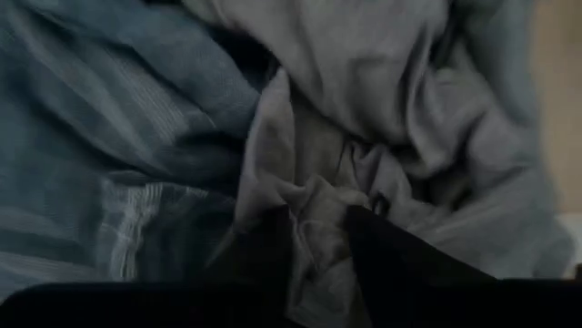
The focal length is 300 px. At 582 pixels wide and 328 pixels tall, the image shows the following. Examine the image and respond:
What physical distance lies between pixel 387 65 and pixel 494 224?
68 millimetres

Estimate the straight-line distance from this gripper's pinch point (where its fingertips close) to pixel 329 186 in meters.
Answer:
0.015

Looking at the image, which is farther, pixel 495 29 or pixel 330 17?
pixel 495 29

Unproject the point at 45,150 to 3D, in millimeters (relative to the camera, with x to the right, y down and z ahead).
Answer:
(-78, -5, 92)

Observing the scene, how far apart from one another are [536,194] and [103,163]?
0.147 metres

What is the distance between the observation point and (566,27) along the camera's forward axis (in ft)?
0.663

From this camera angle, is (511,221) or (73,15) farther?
(511,221)

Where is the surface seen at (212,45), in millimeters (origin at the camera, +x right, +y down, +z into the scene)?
(-24, -36, 86)

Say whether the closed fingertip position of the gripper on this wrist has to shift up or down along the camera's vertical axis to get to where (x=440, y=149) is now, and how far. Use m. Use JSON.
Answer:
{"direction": "up", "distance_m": 0.025}

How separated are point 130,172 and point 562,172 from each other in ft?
0.849

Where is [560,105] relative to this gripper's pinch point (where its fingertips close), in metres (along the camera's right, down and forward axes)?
(0.174, -0.061, 0.090)

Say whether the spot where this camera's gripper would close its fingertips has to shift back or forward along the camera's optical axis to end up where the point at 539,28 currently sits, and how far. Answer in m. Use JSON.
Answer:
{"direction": "forward", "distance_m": 0.090}

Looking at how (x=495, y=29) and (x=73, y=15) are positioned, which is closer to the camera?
(x=73, y=15)

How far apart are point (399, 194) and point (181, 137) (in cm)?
7.3

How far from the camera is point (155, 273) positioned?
0.307 ft

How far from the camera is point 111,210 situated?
93 millimetres

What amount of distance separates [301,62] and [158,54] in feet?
0.136

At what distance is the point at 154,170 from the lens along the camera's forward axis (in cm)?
9.2

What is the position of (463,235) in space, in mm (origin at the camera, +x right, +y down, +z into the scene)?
(59, 24, 102)

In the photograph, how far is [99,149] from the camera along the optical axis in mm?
92

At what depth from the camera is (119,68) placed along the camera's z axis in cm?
8.7

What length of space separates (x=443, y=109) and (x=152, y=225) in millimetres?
98

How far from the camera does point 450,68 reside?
0.103 meters

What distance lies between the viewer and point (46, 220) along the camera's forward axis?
0.093 m

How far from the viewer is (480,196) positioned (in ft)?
0.332
